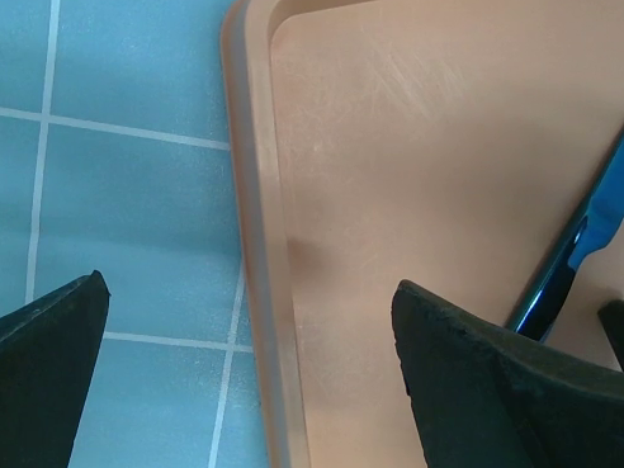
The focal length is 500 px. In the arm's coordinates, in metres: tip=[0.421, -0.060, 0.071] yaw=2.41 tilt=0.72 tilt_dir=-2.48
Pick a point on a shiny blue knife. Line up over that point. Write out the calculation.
Shiny blue knife: at (598, 217)
Where the gripper would land: (230, 254)
Gap right in the picture ~ 0.147 m
Gap up in the picture ~ 0.015 m
Picture right, in the arm's axes = (cos(yaw), sin(yaw)) = (cos(2.41), sin(2.41)) = (-0.744, 0.668)
Picture up, in the arm's axes = (-sin(yaw), cos(yaw)) = (-0.668, -0.744)
Move = gap right * picture right + gap up * picture up = 0.147 * (-0.744, 0.668) + 0.015 * (-0.668, -0.744) = (-0.119, 0.087) m
Target = tip + move = (0.421, -0.060) + (-0.119, 0.087) = (0.302, 0.027) m
Distance to move = sqrt((-0.119)**2 + 0.087**2) = 0.147 m
Lined up before moving (within 0.02 m)? 0.147 >= 0.02, so no
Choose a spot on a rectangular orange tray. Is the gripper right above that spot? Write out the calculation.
Rectangular orange tray: at (431, 97)
Where the gripper would land: (230, 254)
Gap right in the picture ~ 0.074 m
Gap up in the picture ~ 0.061 m
Picture right, in the arm's axes = (cos(yaw), sin(yaw)) = (cos(2.41), sin(2.41)) = (-0.744, 0.668)
Picture up, in the arm's axes = (-sin(yaw), cos(yaw)) = (-0.668, -0.744)
Move = gap right * picture right + gap up * picture up = 0.074 * (-0.744, 0.668) + 0.061 * (-0.668, -0.744) = (-0.096, 0.004) m
Target = tip + move = (0.421, -0.060) + (-0.096, 0.004) = (0.325, -0.056) m
Distance to move = sqrt((-0.096)**2 + 0.004**2) = 0.096 m
Lined up (within 0.02 m)? 0.096 >= 0.02, so no
